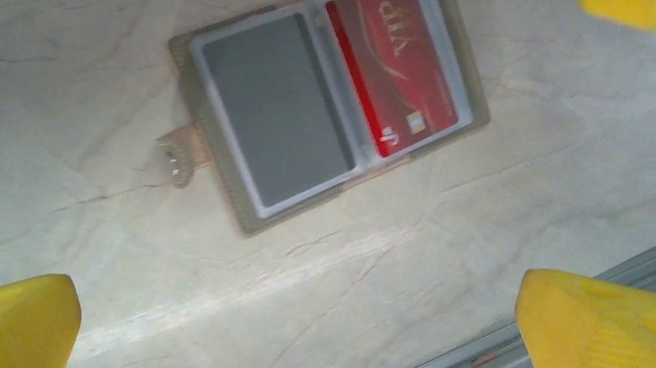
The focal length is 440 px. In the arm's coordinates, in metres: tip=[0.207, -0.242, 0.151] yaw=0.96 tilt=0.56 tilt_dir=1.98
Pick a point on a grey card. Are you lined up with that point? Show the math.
Grey card: at (276, 113)
Where the gripper would land: (211, 203)
Error right in the image ≈ 0.031 m
Error up in the image ≈ 0.045 m
Image right, in the arm's axes = (cos(yaw), sin(yaw)) = (cos(0.96), sin(0.96)) = (0.574, 0.819)
Image up, in the arm's axes = (-sin(yaw), cos(yaw)) = (-0.819, 0.574)
Move = error right × image right + error up × image up = 0.031 × (0.574, 0.819) + 0.045 × (-0.819, 0.574) = (-0.019, 0.051) m
New position = tip + move = (0.207, -0.242) + (-0.019, 0.051) = (0.188, -0.191) m
Length of the move = √((-0.019)² + 0.051²) = 0.054 m
Lined up (within 0.02 m)? 0.054 ≥ 0.02, so no
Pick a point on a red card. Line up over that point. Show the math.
Red card: at (394, 61)
Where the gripper would land: (211, 203)
Error right in the image ≈ 0.094 m
Error up in the image ≈ 0.073 m
Image right, in the arm's axes = (cos(yaw), sin(yaw)) = (cos(0.96), sin(0.96)) = (0.574, 0.819)
Image up, in the arm's axes = (-sin(yaw), cos(yaw)) = (-0.819, 0.574)
Move = error right × image right + error up × image up = 0.094 × (0.574, 0.819) + 0.073 × (-0.819, 0.574) = (-0.006, 0.119) m
New position = tip + move = (0.207, -0.242) + (-0.006, 0.119) = (0.201, -0.123) m
Length of the move = √((-0.006)² + 0.119²) = 0.119 m
Lined up before the move (within 0.02 m)? 0.119 ≥ 0.02, so no
